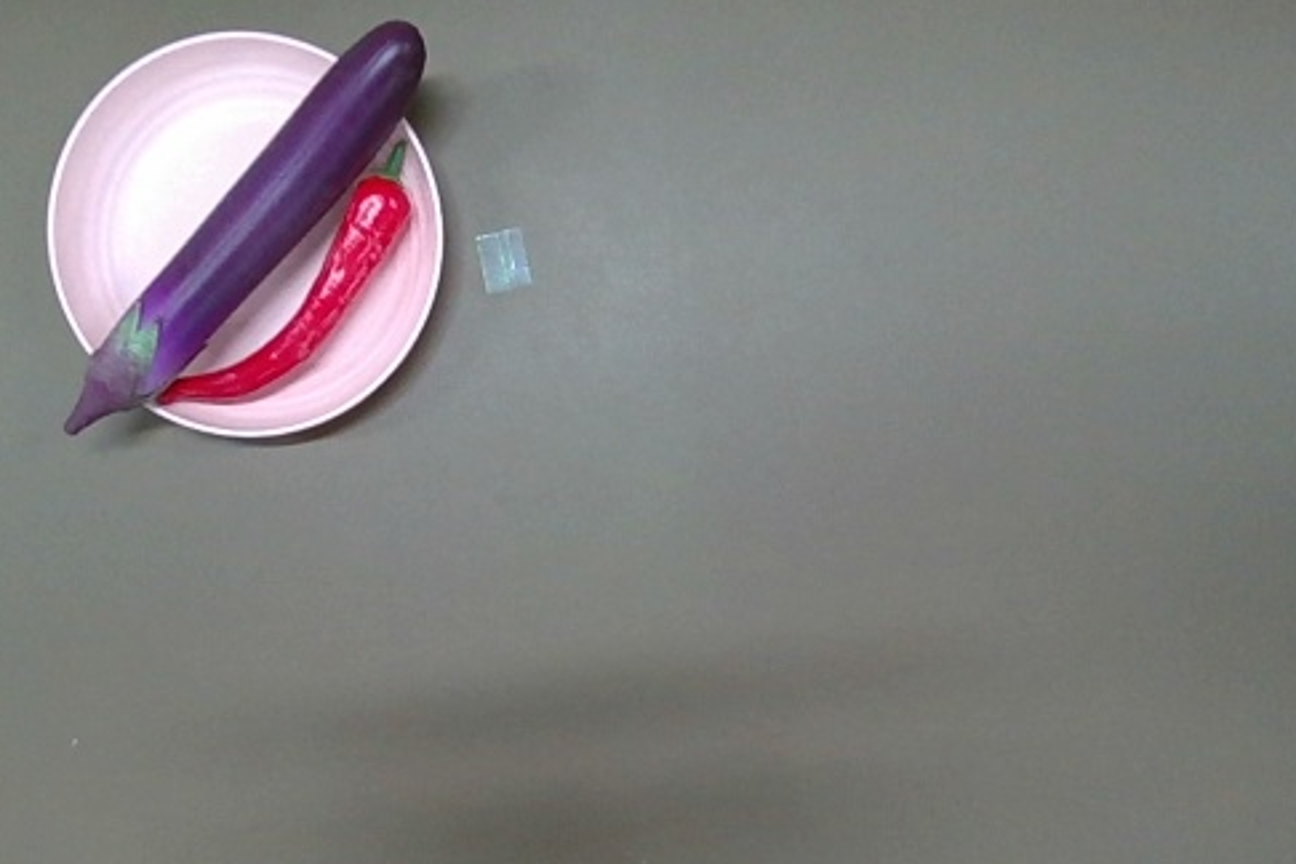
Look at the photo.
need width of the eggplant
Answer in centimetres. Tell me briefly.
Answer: Around 3.7 cm across.
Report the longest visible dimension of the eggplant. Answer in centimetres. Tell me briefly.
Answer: That's around 24.1 cm.
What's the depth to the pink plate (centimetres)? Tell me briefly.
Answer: 52.4 cm, roughly.
